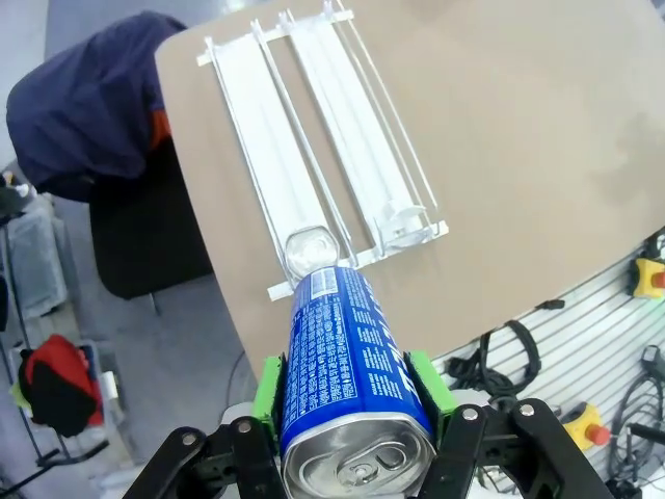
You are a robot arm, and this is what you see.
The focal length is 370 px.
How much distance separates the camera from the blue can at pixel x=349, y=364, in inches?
4.7 inches
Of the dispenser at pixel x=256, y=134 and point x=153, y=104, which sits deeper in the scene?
point x=153, y=104
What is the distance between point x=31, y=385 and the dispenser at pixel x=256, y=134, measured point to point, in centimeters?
138.0 centimeters
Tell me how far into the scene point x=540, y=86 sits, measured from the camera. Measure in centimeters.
51.4 centimeters
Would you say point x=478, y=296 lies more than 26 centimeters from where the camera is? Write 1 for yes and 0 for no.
1
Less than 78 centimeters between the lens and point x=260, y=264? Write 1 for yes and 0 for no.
1
